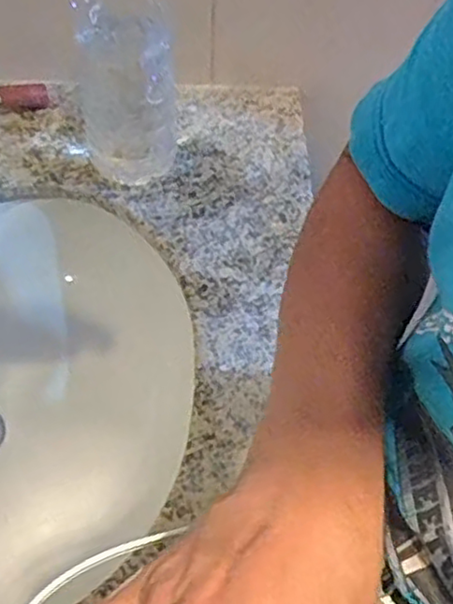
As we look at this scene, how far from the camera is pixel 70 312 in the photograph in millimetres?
752

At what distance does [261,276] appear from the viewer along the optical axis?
0.655 metres

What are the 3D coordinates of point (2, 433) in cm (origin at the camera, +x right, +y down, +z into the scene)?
(-23.0, 13.5, 68.9)

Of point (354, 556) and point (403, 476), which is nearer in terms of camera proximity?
point (354, 556)

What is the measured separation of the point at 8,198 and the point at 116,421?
0.261 m

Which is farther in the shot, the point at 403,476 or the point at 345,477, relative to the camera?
the point at 403,476

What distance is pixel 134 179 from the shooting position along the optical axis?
69.7cm

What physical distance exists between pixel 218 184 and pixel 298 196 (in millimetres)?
87

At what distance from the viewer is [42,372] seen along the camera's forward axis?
72.6 centimetres

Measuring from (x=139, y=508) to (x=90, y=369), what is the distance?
0.172 m

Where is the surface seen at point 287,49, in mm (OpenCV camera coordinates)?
(73, -301, 796)

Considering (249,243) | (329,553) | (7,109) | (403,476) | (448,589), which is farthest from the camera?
(7,109)

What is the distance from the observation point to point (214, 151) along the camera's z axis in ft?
2.445

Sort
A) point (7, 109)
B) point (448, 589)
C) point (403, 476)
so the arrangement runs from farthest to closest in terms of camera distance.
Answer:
1. point (7, 109)
2. point (403, 476)
3. point (448, 589)

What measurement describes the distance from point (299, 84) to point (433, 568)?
644mm

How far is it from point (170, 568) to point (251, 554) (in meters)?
0.034

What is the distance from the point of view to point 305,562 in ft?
0.783

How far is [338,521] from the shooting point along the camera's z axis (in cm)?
25.2

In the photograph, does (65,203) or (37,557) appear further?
(65,203)

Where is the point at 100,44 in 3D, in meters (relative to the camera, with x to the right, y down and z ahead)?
(-0.117, -0.241, 0.627)

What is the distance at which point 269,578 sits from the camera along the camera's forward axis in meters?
0.233

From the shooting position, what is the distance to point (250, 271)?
658 mm

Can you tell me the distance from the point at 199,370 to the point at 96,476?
161 mm
